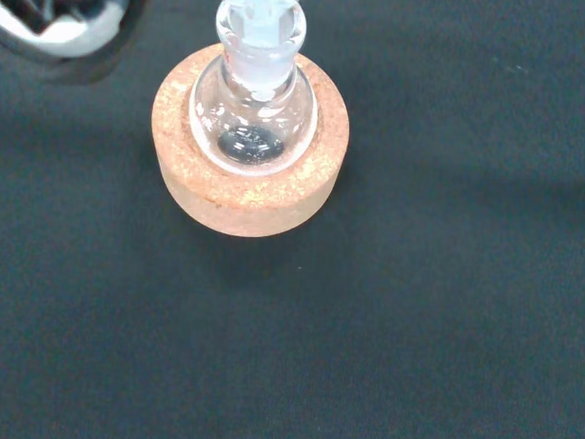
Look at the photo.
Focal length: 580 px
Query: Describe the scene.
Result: A small, clear round flask sits on a tan, cork-like ring on a dark surface. Something pale and translucent is in its neck, and a shiny, rounded metallic object is partly visible in the top left corner. The rest of the surface is mostly empty.
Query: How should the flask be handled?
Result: Grip it gently by the neck and keep it upright, since it looks like fragile glass.
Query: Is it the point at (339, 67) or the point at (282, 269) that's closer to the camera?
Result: the point at (282, 269)
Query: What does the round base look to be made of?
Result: Cork.
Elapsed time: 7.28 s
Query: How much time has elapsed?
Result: 7.28 seconds have elapsed.
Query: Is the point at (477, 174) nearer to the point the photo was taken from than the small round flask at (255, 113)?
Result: no
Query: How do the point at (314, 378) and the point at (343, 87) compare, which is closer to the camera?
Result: the point at (314, 378)
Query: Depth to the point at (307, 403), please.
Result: 21.9 cm
